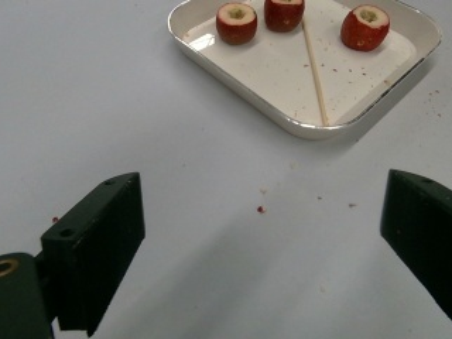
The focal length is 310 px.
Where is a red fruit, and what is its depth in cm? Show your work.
Position in the image: (366, 24)
Opposite edges: (345, 18), (384, 37)
Span in the image = sqrt((384 - 345)^2 + (37 - 18)^2) = 43 px
Actual span ≈ 3.0 cm
Depth = focal length * actual span / span in the image = 310 * 3.0 / 43 = 21.6 cm
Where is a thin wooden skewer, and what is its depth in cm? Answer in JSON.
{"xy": [305, 31], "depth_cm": 22.9}
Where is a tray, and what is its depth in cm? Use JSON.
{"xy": [264, 69], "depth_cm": 20.6}
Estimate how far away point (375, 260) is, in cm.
14.2
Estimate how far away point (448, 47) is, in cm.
22.9
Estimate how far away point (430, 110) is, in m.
0.19
